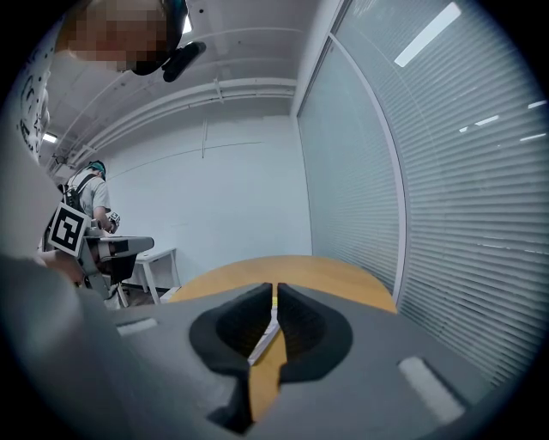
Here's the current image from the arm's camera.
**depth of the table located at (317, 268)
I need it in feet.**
2.4 ft

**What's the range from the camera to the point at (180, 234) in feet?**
5.5 ft

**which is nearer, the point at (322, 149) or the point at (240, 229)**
The point at (322, 149)

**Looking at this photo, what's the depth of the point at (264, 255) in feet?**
5.6 ft

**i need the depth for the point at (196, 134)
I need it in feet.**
5.6 ft

